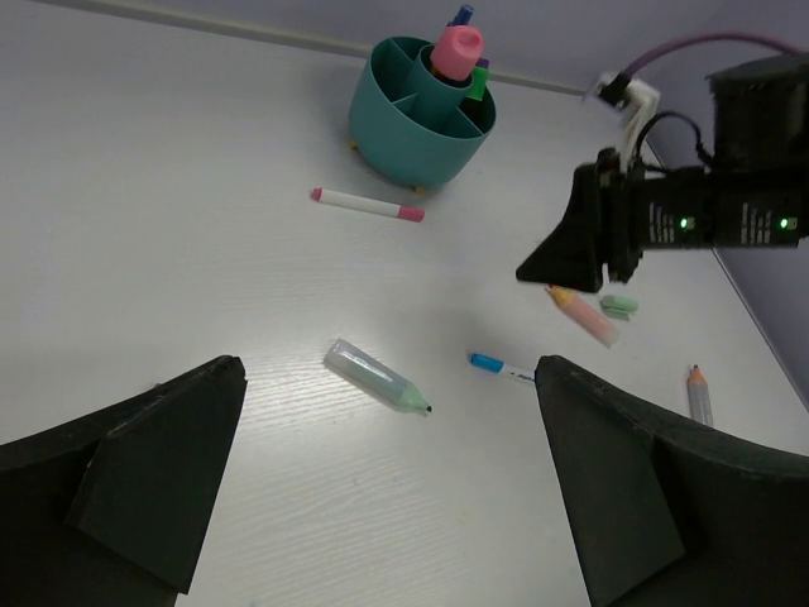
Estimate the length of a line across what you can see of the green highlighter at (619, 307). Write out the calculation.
Real size ~ 4.5 cm
Edges: (601, 305), (636, 310)
Size in the image = sqrt((636 - 601)**2 + (310 - 305)**2) = 35 px
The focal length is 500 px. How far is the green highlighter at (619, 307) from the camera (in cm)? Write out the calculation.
Distance = focal length * real size / size in the image = 500 * 4.5 / 35 = 64.3 cm
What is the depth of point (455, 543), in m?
0.390
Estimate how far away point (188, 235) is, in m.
0.418
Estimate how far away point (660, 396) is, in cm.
56.7
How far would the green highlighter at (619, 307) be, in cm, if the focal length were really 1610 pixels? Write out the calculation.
Distance = focal length * real size / size in the image = 1610 * 4.5 / 35 = 207.0 cm
